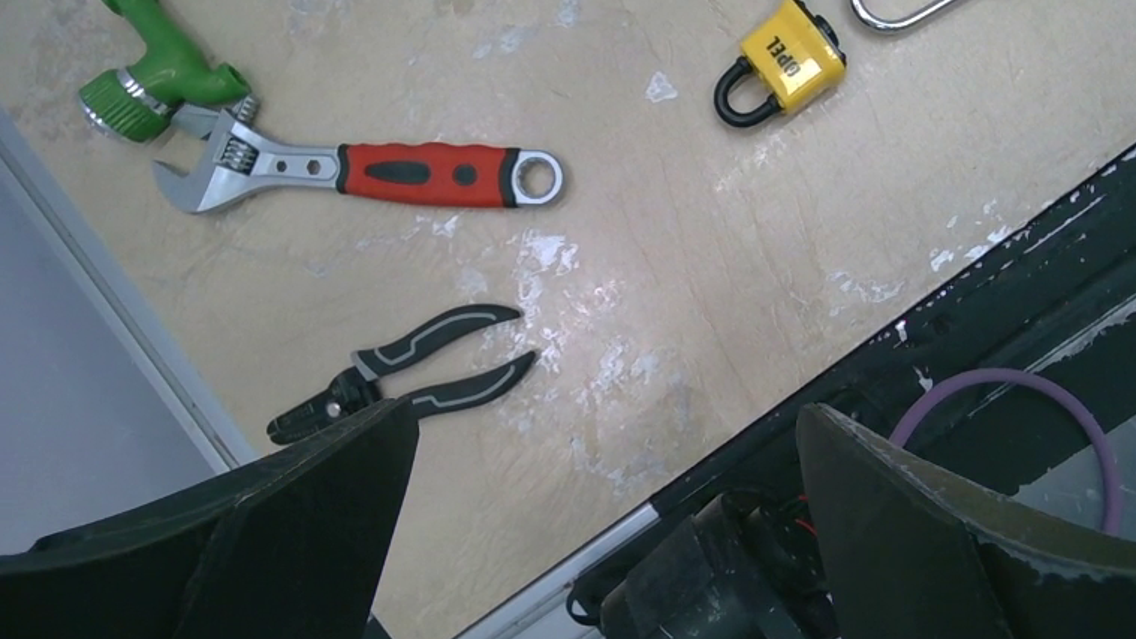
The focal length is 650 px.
Q1. If the yellow padlock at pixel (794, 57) were turned to face the green nozzle, would it be facing to the right or left in the photo? Answer in JSON.
A1. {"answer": "left"}

Q2. If you stuck a marker halfway between the green nozzle and the yellow padlock, which side of the marker would the yellow padlock be on, right or left? Answer in JSON.
A2. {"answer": "right"}

